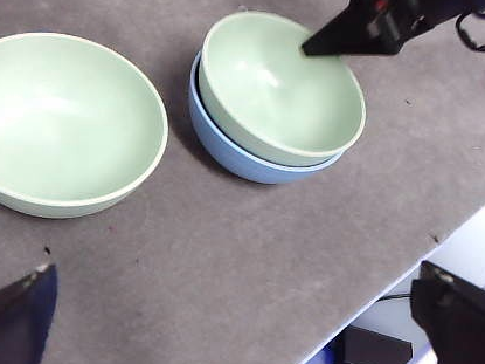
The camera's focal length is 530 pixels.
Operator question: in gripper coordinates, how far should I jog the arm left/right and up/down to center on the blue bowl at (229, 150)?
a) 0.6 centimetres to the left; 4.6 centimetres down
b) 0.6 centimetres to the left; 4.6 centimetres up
a
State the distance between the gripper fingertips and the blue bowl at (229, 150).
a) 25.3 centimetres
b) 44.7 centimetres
a
